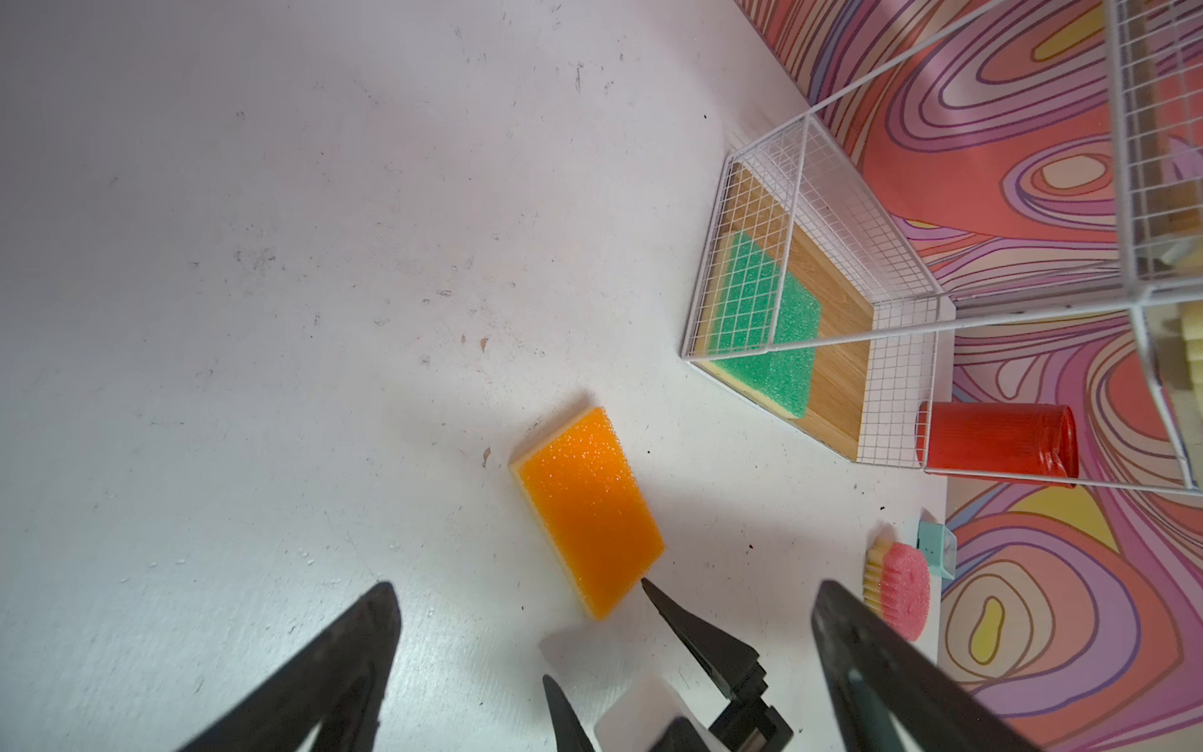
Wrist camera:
In reality, the rectangular sponge @ <574, 476> is 7cm wide.
Measured from the camera, the pink sponge @ <896, 565> is 49cm away.
The longest side of the rectangular sponge @ <574, 476> is approximately 12cm.
